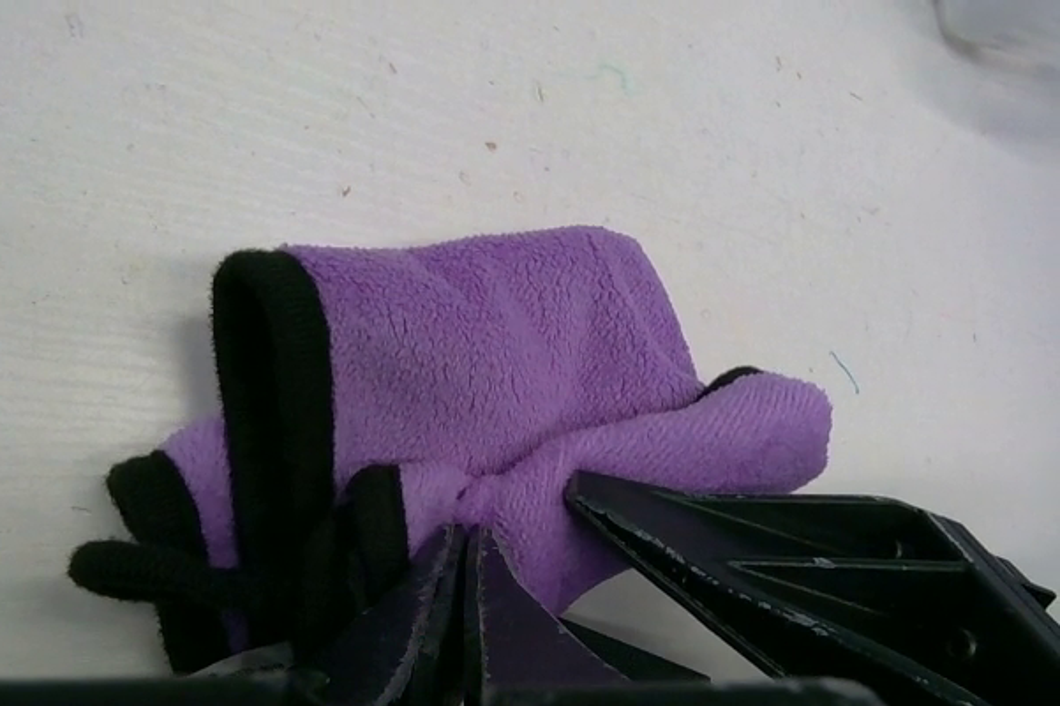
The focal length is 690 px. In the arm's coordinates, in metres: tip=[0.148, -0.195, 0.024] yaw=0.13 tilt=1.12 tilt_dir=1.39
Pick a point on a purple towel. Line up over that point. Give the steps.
Purple towel: pixel (496, 371)
Spot straight below the gripper: (425, 544)
Gap right in the image ≈ 0.005 m
Gap up in the image ≈ 0.039 m
Image right, in the arm's axes = (cos(yaw), sin(yaw)) = (cos(0.13), sin(0.13)) = (0.992, 0.130)
Image up, in the arm's axes = (-sin(yaw), cos(yaw)) = (-0.130, 0.992)
Move = gap right × image right + gap up × image up = 0.005 × (0.992, 0.130) + 0.039 × (-0.130, 0.992) = (0.000, 0.039) m
New position = tip + move = (0.148, -0.195) + (0.000, 0.039) = (0.148, -0.156) m
Length of the move = √(0.000² + 0.039²) = 0.039 m
Lined up to begin with (within 0.02 m)? 0.039 ≥ 0.02, so no
